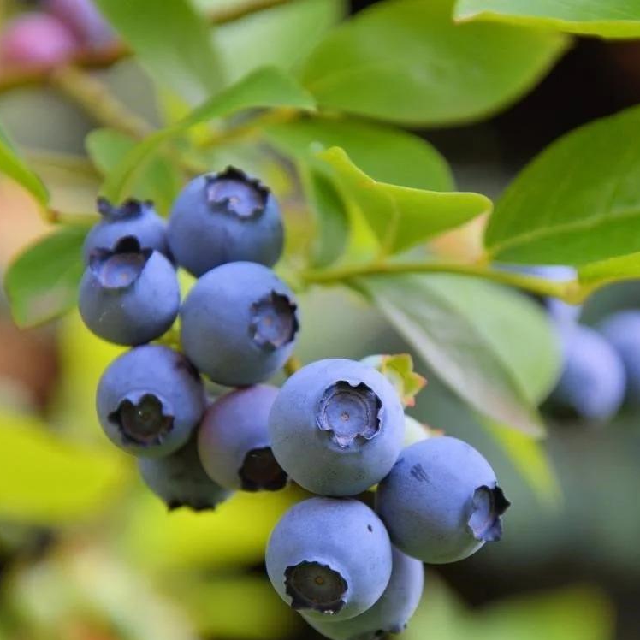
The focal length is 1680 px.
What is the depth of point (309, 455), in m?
0.169
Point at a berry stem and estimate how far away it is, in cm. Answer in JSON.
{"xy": [450, 267], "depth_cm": 20.4}
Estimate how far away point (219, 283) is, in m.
0.181
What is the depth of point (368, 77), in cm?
22.3
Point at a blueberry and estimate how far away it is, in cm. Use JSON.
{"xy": [337, 426], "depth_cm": 16.7}
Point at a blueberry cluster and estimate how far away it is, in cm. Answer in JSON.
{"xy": [263, 421], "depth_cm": 18.2}
